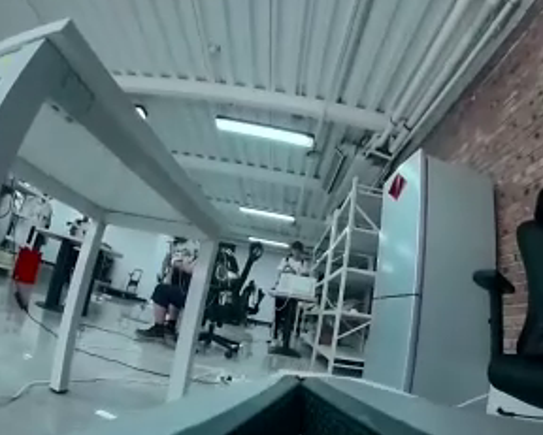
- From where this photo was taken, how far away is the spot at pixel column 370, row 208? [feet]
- 9.7 feet.
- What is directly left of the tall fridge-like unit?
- A white shelving rack.
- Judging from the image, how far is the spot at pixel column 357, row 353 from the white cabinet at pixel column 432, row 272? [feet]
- 6.0 feet.
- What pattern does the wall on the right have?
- It has a reddish-brown brick pattern.
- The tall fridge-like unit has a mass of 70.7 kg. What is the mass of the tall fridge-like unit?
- 70.7 kg
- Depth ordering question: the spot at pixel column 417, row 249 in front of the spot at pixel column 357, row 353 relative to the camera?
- Yes.
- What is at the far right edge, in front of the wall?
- It is a black office chair with an armrest.
